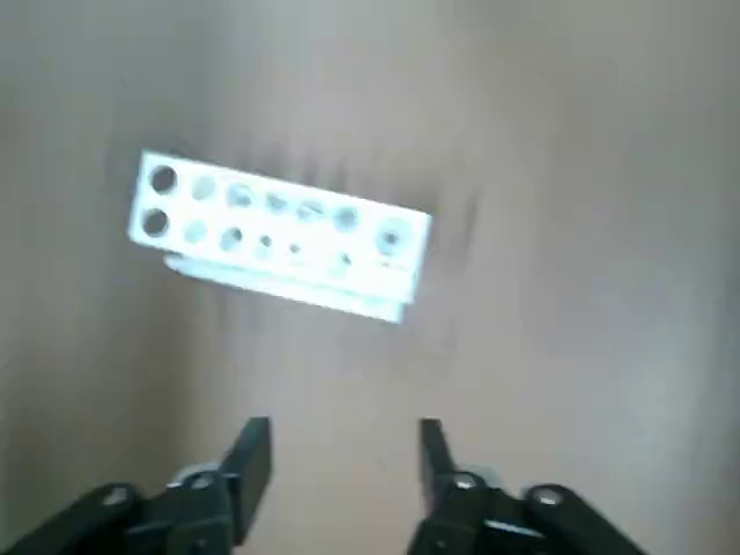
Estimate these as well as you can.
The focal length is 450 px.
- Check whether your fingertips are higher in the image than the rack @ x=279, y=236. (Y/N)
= N.
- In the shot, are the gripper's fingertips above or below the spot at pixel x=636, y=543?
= Above.
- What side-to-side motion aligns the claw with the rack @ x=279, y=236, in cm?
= left by 6.5
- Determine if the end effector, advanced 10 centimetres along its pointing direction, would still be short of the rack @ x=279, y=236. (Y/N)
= Y.
